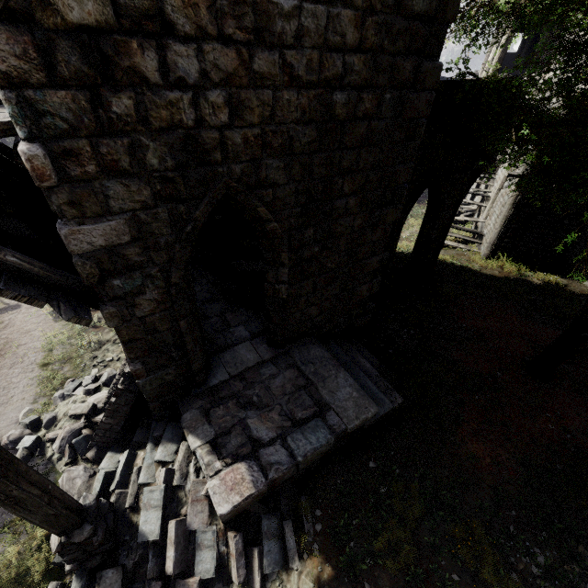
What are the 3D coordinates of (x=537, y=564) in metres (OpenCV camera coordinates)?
(4.00, 4.46, 4.84)

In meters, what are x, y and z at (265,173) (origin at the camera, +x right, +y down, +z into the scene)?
(-0.42, -1.77, 4.32)

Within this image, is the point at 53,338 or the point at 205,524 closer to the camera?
the point at 205,524

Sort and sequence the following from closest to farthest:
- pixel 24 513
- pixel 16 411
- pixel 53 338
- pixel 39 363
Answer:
1. pixel 24 513
2. pixel 16 411
3. pixel 39 363
4. pixel 53 338

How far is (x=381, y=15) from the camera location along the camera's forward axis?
3.98 meters

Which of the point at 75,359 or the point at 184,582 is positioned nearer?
the point at 184,582

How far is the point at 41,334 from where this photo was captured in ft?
29.3

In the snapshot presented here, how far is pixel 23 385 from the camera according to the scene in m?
7.36

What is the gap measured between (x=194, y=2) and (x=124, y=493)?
7009mm

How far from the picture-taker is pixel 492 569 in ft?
15.2

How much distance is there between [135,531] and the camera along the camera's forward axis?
4.82 m

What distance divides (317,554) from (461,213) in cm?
1865

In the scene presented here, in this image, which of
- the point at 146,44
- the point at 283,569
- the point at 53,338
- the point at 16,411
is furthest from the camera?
the point at 53,338

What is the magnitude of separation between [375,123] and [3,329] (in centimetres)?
1188

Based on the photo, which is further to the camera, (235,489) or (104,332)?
(104,332)

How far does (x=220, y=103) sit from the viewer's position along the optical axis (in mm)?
3504

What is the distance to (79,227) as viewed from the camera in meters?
3.39

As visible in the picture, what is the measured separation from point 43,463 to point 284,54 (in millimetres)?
8396

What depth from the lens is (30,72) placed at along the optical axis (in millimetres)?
2564

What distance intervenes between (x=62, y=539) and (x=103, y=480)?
3.86 ft

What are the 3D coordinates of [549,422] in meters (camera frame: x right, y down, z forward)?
(6.10, 3.06, 7.01)

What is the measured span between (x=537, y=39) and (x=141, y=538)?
84.7 ft

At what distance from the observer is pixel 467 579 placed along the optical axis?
184 inches
